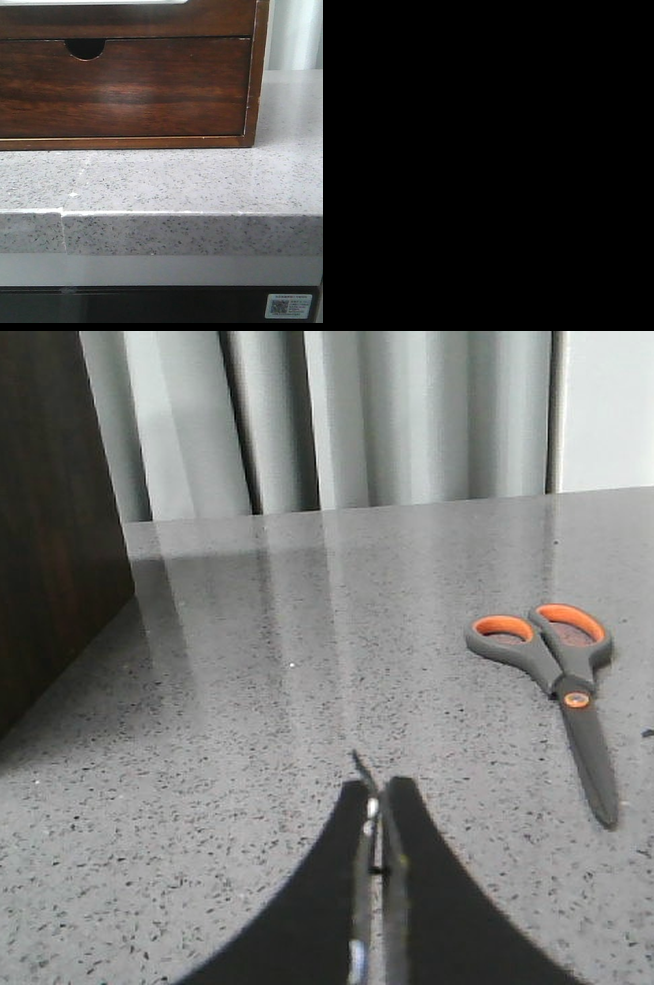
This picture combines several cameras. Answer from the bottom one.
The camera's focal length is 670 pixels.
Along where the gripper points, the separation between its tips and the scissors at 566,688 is 0.19 m.
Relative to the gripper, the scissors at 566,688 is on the right.
